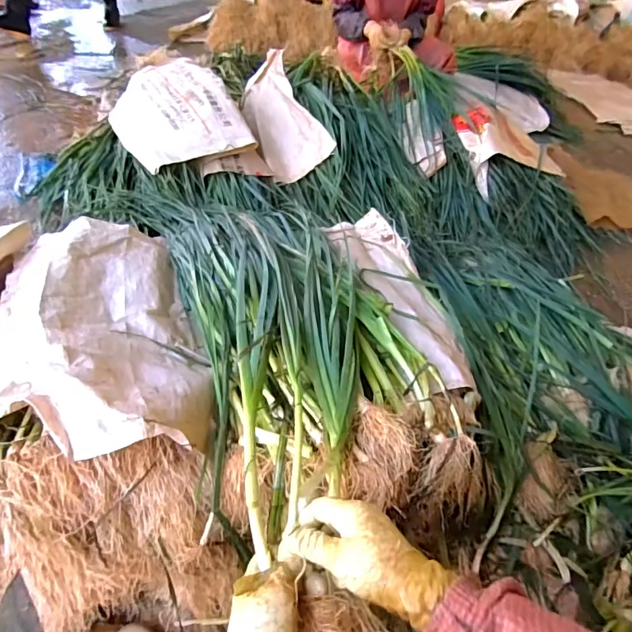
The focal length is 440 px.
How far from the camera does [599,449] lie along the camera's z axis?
87.5 cm

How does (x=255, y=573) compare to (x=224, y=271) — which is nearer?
(x=255, y=573)

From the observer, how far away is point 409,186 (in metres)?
1.346

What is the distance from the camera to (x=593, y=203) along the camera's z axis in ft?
5.569

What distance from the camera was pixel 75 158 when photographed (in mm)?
1386

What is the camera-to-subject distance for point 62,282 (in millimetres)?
676

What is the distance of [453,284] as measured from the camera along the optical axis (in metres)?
1.100

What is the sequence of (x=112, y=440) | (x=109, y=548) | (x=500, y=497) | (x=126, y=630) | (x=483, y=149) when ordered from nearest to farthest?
(x=112, y=440)
(x=109, y=548)
(x=126, y=630)
(x=500, y=497)
(x=483, y=149)

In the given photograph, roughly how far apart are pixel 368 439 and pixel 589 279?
123.7cm

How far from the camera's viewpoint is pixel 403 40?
1741 mm

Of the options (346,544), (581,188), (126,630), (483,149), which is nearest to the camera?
(346,544)

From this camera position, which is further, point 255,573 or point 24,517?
point 24,517

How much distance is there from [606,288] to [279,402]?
50.32 inches

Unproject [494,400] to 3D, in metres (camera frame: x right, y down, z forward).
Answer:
(0.329, 0.156, 0.807)

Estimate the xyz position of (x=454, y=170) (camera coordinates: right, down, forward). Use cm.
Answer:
(46.4, -48.7, 147.1)

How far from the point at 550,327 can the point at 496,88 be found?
1.582 metres

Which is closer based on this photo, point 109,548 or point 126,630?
point 109,548

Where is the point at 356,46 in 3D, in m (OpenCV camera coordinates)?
(0.169, -1.136, 1.852)

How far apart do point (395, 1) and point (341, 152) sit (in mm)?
995

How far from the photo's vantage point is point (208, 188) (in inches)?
46.57

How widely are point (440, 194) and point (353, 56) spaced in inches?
35.73

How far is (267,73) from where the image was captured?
56.61 inches

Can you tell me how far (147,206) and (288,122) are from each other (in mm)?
529
